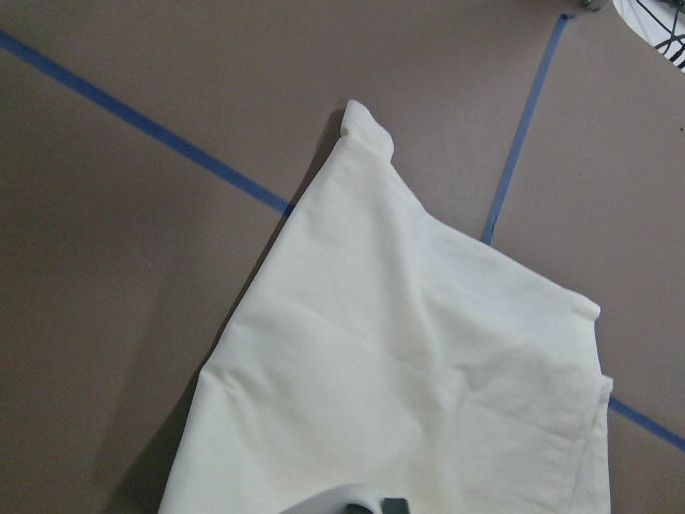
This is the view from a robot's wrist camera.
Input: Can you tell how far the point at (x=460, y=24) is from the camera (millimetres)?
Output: 465 millimetres
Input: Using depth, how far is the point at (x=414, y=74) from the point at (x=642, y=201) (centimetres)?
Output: 27.3 centimetres
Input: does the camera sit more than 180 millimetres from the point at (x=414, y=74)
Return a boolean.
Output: true
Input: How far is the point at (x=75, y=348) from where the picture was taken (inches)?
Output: 11.6 inches
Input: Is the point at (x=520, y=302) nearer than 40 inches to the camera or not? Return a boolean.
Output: true
